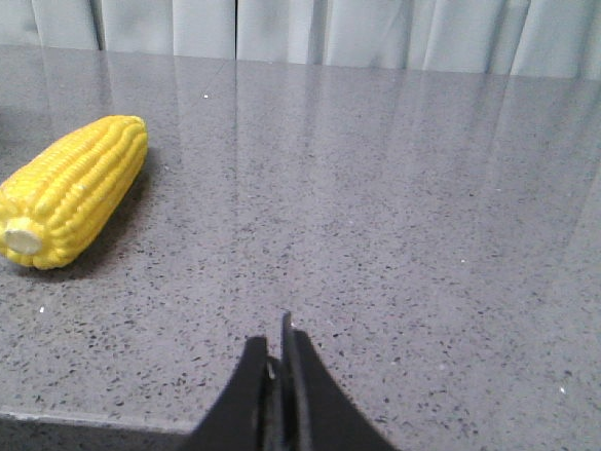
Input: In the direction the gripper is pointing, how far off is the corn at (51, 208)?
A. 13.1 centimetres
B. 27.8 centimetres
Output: A.
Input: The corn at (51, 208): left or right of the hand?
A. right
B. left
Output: B.
